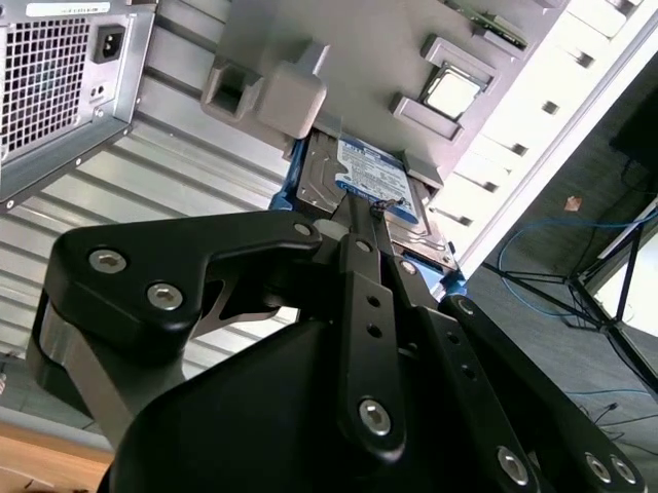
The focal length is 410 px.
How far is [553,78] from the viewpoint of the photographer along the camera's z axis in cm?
31.7

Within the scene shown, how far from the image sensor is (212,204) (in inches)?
15.29

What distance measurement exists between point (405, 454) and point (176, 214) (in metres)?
0.370

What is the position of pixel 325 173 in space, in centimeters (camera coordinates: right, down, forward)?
(-0.1, -4.3, 24.7)

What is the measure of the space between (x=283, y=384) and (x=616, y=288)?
1.479 m

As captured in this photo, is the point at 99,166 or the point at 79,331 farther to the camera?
the point at 99,166

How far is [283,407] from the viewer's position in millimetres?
66

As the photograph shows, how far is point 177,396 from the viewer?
0.199ft

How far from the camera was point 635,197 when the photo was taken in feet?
3.989

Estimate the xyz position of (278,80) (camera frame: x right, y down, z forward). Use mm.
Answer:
(-23, -76, 189)

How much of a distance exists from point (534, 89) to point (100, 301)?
0.352 m

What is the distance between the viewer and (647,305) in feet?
4.267

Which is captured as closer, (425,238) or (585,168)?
(425,238)

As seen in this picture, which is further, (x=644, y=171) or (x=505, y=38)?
(x=644, y=171)

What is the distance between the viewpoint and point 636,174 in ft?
3.887

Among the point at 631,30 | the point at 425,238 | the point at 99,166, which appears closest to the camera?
the point at 425,238

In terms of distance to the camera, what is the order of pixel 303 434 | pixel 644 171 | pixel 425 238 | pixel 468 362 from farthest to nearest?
1. pixel 644 171
2. pixel 425 238
3. pixel 468 362
4. pixel 303 434

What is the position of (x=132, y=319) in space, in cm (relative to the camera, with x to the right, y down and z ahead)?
(-3.2, 1.2, 6.6)

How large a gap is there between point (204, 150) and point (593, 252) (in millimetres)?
1364

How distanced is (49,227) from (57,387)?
39.9cm

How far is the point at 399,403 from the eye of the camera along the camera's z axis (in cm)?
6.8

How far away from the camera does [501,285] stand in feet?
4.694

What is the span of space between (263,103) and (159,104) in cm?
18.8
